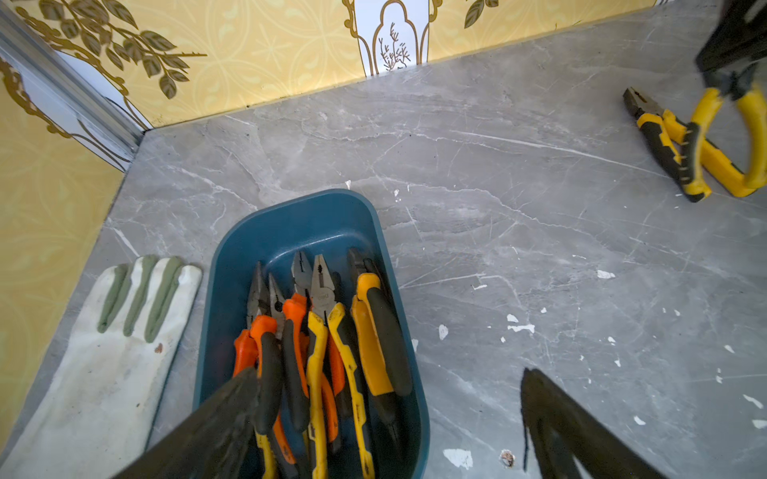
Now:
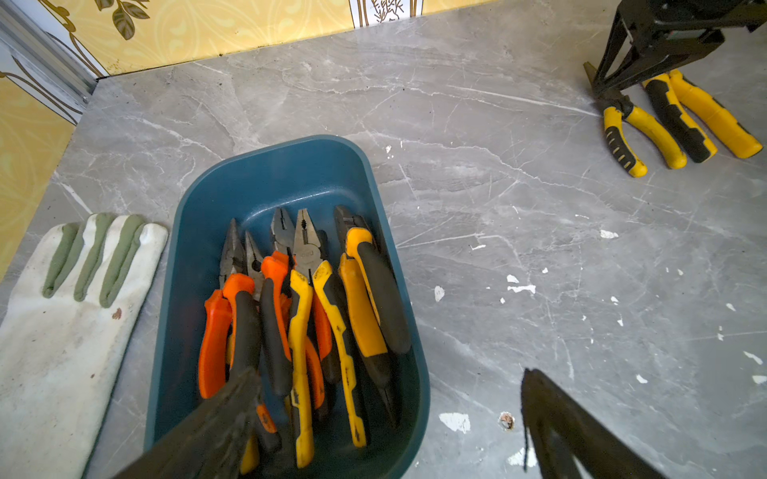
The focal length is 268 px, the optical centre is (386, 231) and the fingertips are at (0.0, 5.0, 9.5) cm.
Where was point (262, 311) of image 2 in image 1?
[284, 349]
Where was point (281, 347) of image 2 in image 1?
[300, 384]
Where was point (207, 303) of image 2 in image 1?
[236, 342]
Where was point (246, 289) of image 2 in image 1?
[270, 330]
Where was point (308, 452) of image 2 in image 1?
out of view
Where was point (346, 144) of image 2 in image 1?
[357, 197]
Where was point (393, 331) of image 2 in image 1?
[396, 373]
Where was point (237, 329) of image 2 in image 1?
[262, 367]
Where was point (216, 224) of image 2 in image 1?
[244, 267]
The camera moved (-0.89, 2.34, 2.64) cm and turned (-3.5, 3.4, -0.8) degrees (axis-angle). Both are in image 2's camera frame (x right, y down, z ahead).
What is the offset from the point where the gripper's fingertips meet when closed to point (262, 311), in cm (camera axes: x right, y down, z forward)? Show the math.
In image 1: (284, 349)
Lens distortion: small, but non-square pixels can throw off triangulation
Estimated depth ~ 19.9 cm
Right of the camera ~ -9.2 cm
Down from the camera ~ 5.6 cm
From the fingertips = (right, down, depth) - fingertips = (-9.2, 5.6, 19.9) - (0.0, 5.0, 9.5) = (-9.2, 0.6, 10.4) cm
Between the fingers? no
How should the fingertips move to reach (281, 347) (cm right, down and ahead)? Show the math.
In image 1: (300, 384)
Lens distortion: small, but non-square pixels can throw off triangulation
Estimated depth ~ 18.3 cm
Right of the camera ~ -7.1 cm
Down from the camera ~ 7.5 cm
From the fingertips = (right, down, depth) - fingertips = (-7.1, 7.5, 18.3) - (0.0, 5.0, 9.5) = (-7.1, 2.5, 8.8) cm
Between the fingers? no
